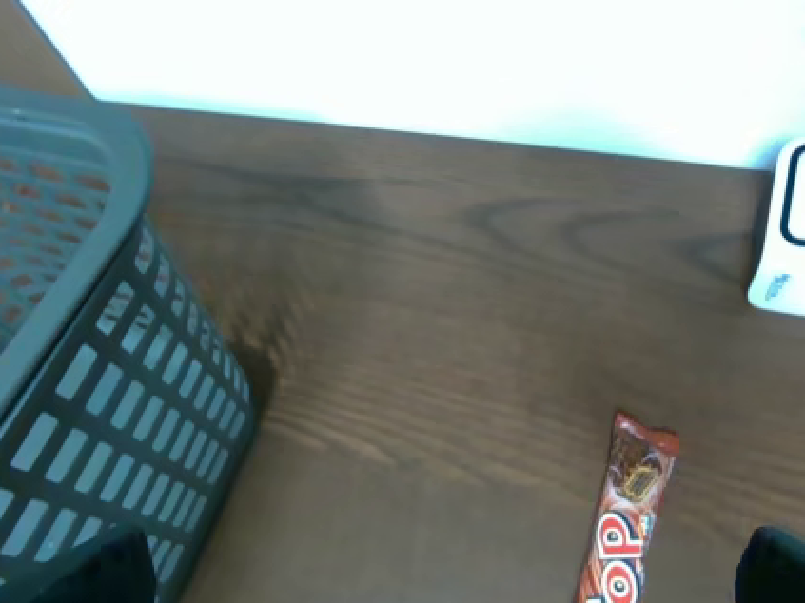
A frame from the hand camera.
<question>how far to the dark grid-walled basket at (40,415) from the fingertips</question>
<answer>254 millimeters</answer>
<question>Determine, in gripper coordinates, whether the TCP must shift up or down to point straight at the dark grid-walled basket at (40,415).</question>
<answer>down</answer>
